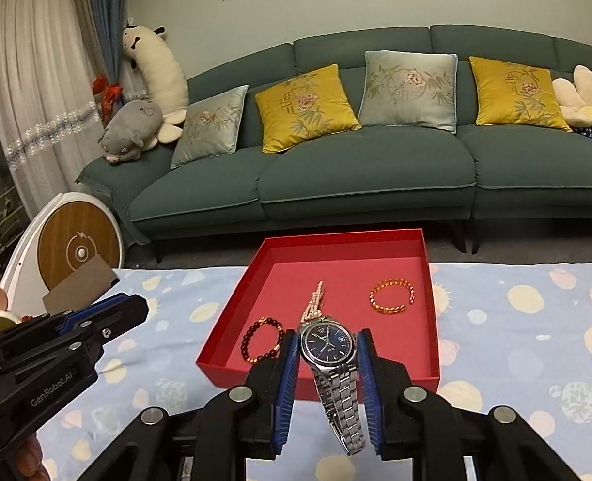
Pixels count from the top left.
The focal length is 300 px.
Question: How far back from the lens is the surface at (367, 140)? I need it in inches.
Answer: The depth is 39 in.

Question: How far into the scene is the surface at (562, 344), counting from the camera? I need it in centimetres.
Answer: About 21 cm from the camera.

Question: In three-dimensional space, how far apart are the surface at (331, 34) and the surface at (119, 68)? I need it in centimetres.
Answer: About 136 cm apart.

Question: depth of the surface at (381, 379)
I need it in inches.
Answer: Close to 3 in.

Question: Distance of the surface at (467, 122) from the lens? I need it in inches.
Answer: The surface at (467, 122) sits about 40 in away.

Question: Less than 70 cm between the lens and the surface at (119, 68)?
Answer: No

